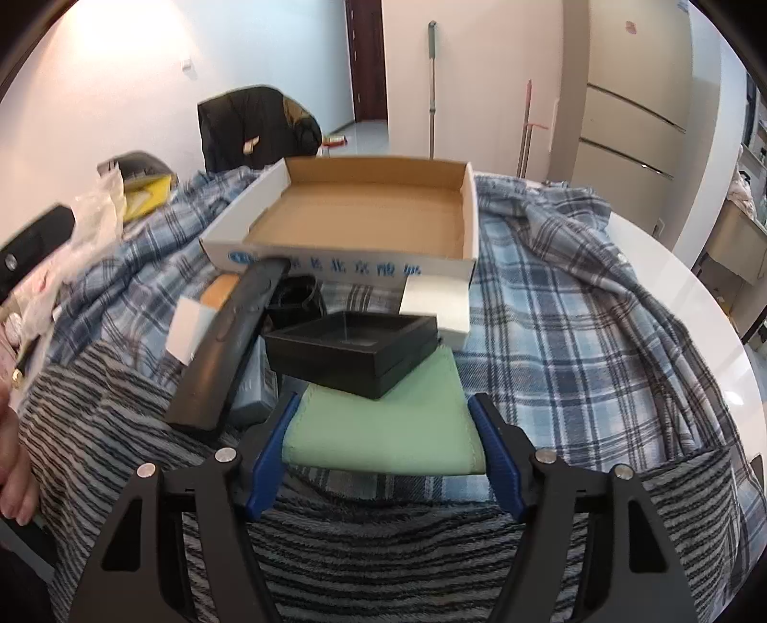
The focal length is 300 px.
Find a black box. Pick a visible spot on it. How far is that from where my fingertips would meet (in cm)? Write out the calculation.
Where the fingertips would meet: at (384, 401), depth: about 12.9 cm
Black box: at (352, 352), depth: about 11.2 cm
Forward = object depth - fingertip depth = 11.2 - 12.9 = -1.7 cm
Right of the fingertips: about -1.3 cm
Down from the fingertips: about -2.4 cm
Total distance = sqrt(forward^2 + right^2 + down^2) = sqrt((-1.7)^2 + (-1.3)^2 + (-2.4)^2) = 3.2 cm
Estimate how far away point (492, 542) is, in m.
0.095
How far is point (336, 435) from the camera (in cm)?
9.7
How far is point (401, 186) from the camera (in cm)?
33.8
